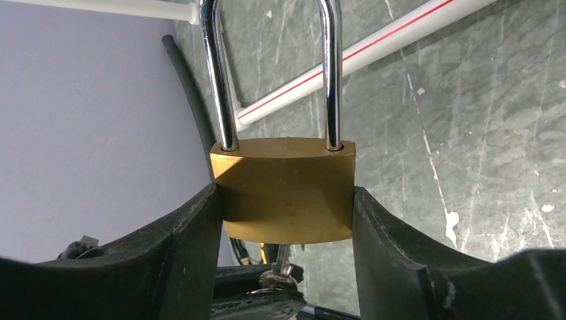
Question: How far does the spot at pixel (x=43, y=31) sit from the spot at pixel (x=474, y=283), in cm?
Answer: About 77.9 centimeters

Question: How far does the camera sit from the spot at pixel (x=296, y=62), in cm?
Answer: About 44.2 centimeters

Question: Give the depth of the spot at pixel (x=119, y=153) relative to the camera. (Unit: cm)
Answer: About 65.9 centimeters

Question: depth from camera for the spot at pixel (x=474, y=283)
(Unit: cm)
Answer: About 4.3 centimeters

